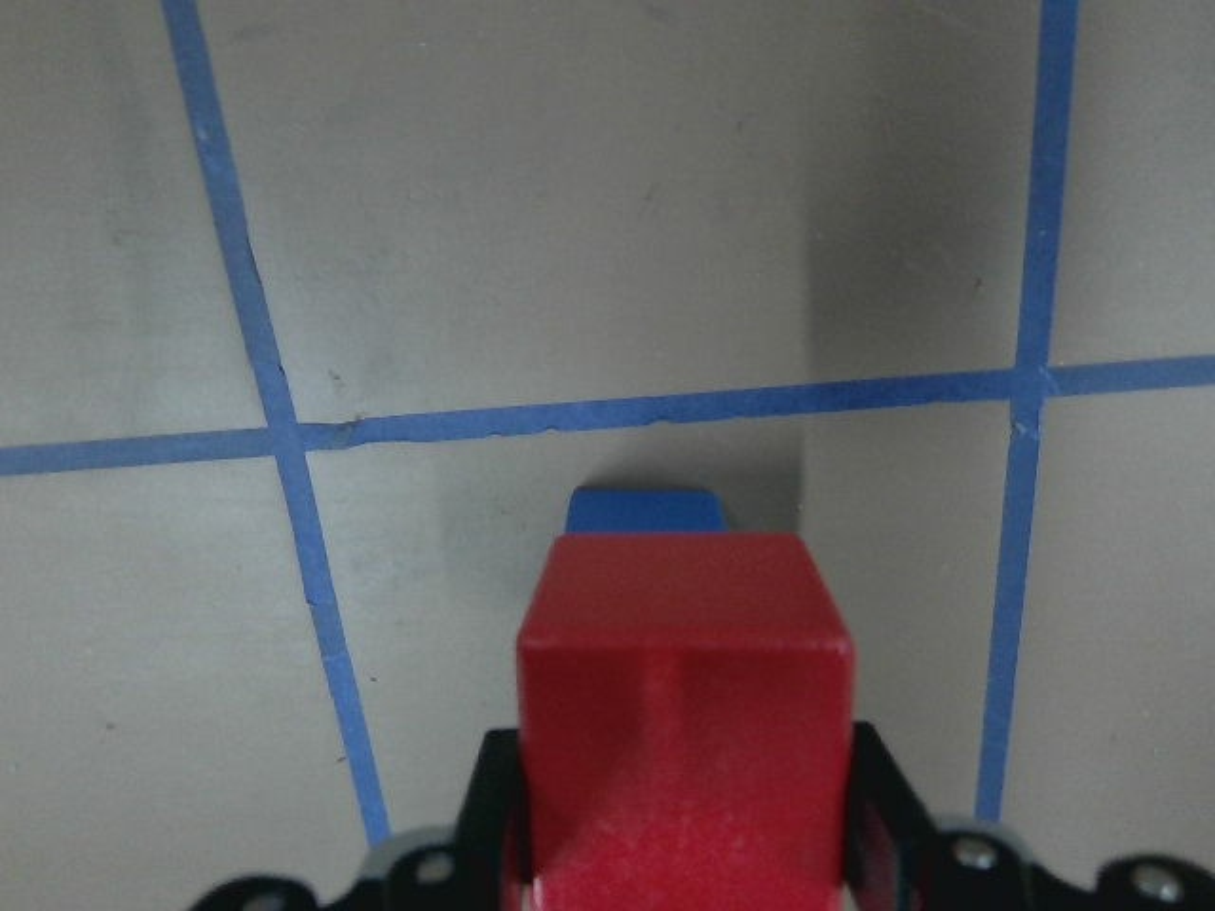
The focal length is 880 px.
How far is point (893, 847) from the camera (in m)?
0.119
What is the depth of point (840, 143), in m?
0.251
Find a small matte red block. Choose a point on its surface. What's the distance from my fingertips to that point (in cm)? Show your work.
Where the fingertips would meet: pixel (676, 773), depth: about 16.0 cm
Small matte red block: pixel (686, 659), depth: about 13.1 cm
Ahead = object depth - fingertip depth = 13.1 - 16.0 = -2.9 cm
Right of the fingertips: about -0.1 cm
Down from the fingertips: about -2.7 cm
Straight-line distance = sqrt(ahead^2 + right^2 + down^2) = sqrt((-2.9)^2 + (-0.1)^2 + (-2.7)^2) = 4.0 cm
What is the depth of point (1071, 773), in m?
0.331
